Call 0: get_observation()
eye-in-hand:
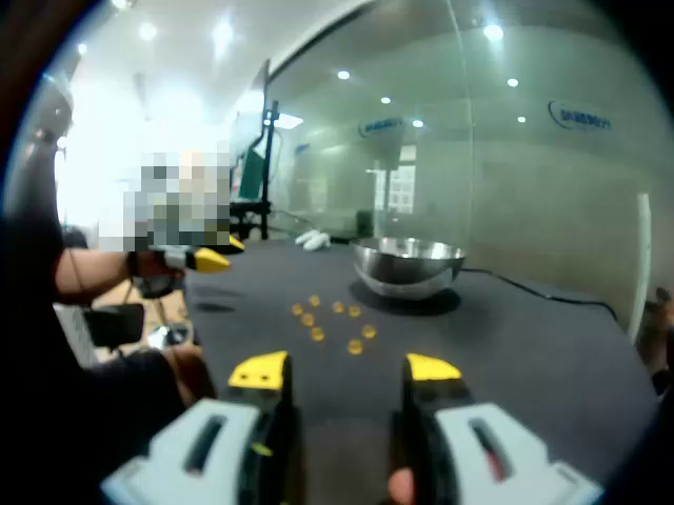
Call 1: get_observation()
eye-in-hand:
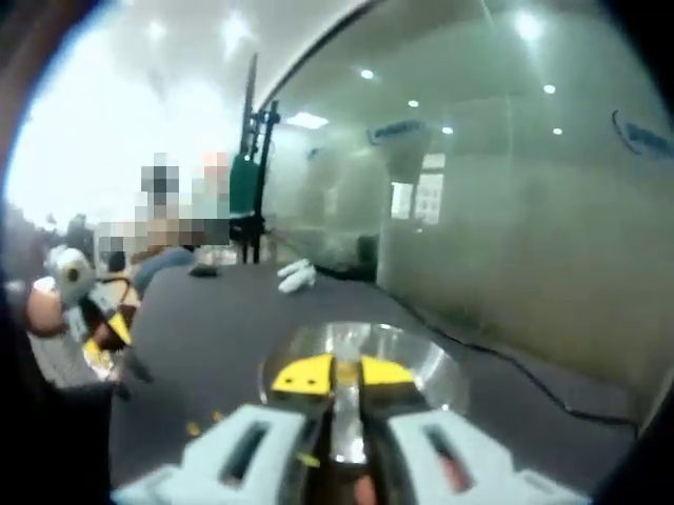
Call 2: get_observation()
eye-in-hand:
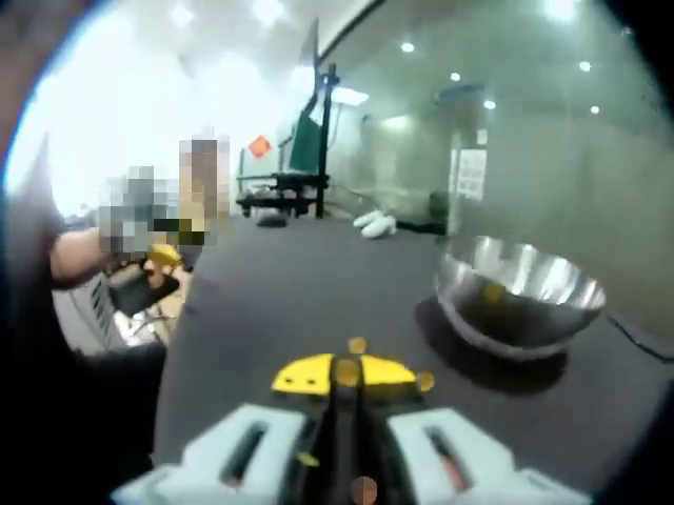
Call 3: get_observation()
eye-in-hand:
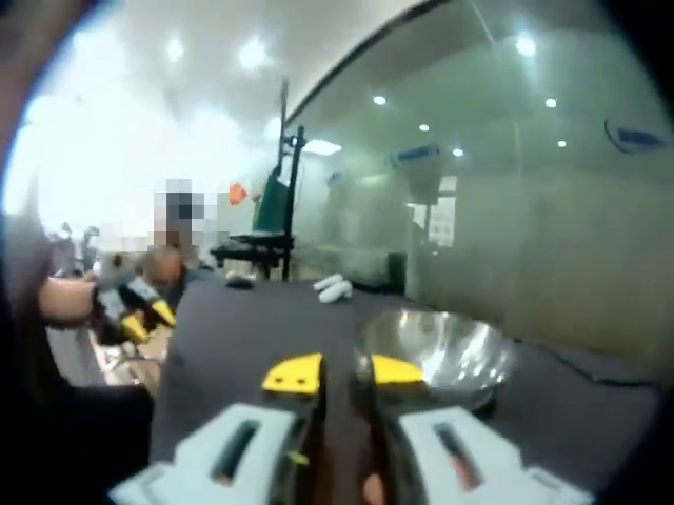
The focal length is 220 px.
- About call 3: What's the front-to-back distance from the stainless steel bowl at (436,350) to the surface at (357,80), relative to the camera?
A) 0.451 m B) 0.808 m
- B
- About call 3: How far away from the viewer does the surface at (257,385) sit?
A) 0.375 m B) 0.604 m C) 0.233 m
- C
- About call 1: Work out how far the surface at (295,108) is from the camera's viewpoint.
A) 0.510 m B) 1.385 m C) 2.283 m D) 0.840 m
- B
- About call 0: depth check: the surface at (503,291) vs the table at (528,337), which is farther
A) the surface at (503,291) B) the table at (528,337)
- A
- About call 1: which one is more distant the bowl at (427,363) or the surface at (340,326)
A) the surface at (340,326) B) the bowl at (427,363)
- A
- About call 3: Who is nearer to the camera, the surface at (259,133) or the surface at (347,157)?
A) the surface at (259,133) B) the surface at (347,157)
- B
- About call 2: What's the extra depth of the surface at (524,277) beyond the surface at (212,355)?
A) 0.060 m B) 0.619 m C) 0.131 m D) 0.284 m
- A
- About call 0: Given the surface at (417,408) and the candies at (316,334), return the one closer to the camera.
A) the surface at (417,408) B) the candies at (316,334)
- A
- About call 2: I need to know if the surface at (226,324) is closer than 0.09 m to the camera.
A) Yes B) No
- B
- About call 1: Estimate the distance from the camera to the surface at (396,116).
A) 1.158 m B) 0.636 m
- B
